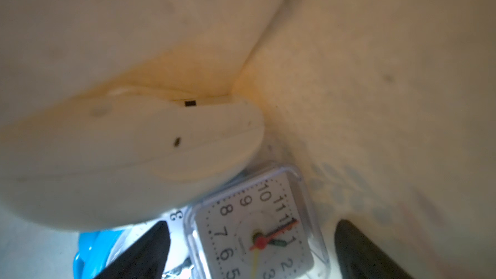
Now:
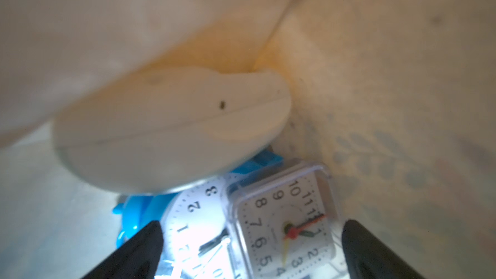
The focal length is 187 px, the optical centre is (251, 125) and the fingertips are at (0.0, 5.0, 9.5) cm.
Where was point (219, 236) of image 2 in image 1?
[179, 267]
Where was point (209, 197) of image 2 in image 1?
[174, 222]
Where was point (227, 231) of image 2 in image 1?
[190, 259]
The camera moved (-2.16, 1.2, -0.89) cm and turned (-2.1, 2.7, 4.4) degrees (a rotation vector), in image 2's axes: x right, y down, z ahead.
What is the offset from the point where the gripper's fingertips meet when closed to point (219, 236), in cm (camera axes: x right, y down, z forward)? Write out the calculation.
In image 1: (179, 267)
Lens distortion: small
Corrected for the turn = (179, 267) rotated by (2.1, -2.7, -4.4) degrees = (182, 264)
Shift in x = 182 - 219 = -37 px
Pixels from centre = 182 - 251 = -69 px
Depth = (focal length * move right - pixels from centre * move ahead) / shift = (187 * (-2.16) - (-69) * (-0.89)) / (-37) = (-403.92 - 61.41) / (-37) = -465.33 / (-37) = 12.6 cm
Right of the camera ≈ -2.2 cm
Down from the camera ≈ 7.0 cm
From the fingertips = (right, down, depth) - fingertips = (-2.2, 7.0, 12.6) - (0.0, 5.0, 9.5) = (-2.2, 2.0, 3.1) cm
Would the fingertips close on that exact spot? no
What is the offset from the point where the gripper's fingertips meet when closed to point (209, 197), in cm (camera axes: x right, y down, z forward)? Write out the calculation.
In image 1: (174, 222)
Lens distortion: small
Corrected for the turn = (174, 222) rotated by (2.1, -2.7, -4.4) degrees = (173, 221)
Shift in x = 173 - 209 = -36 px
Pixels from centre = 173 - 251 = -78 px
Depth = (focal length * move right - pixels from centre * move ahead) / shift = (187 * (-2.16) - (-78) * (-0.89)) / (-36) = (-403.92 - 69.42) / (-36) = -473.34 / (-36) = 13.1 cm
Right of the camera ≈ -2.9 cm
Down from the camera ≈ 4.8 cm
From the fingertips = (right, down, depth) - fingertips = (-2.9, 4.8, 13.1) - (0.0, 5.0, 9.5) = (-2.9, -0.2, 3.6) cm
Would the fingertips close on that exact spot? no
